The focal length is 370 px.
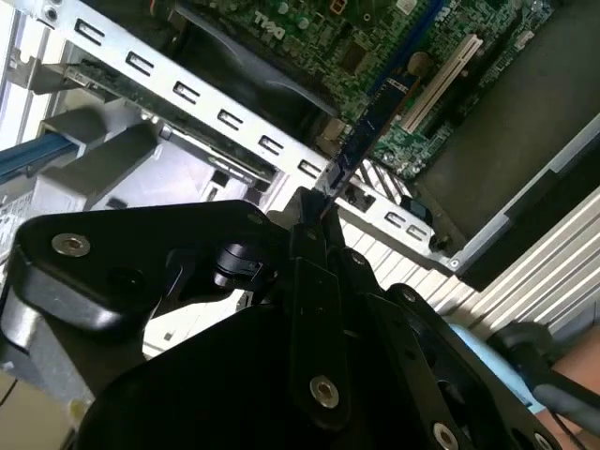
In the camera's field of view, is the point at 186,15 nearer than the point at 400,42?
Yes

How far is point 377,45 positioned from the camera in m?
0.297

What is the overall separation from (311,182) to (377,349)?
0.114 metres

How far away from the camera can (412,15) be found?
0.286 meters

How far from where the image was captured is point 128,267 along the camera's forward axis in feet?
0.239

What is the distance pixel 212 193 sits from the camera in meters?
0.352

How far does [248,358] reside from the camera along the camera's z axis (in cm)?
7.2

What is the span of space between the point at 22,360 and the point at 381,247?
14.20 inches

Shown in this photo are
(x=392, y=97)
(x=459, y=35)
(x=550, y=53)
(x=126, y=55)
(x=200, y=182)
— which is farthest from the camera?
(x=200, y=182)

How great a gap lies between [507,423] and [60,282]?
9.3 cm

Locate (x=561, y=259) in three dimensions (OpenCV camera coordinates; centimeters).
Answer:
(29.4, 3.9, 41.2)

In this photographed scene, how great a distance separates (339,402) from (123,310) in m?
0.041

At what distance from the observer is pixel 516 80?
29.0cm

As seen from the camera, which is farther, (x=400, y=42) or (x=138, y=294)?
(x=400, y=42)

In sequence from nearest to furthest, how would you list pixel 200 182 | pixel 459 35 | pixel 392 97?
pixel 392 97 < pixel 459 35 < pixel 200 182

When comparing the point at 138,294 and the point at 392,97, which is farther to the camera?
the point at 392,97

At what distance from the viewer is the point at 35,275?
6.4 cm

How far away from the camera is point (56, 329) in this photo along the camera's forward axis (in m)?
0.065

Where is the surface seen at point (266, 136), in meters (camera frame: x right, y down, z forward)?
(-0.015, -0.041, 0.174)

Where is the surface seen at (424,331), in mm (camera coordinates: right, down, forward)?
(35, 30, 104)

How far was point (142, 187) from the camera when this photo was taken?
0.363m

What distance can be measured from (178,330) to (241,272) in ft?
1.319
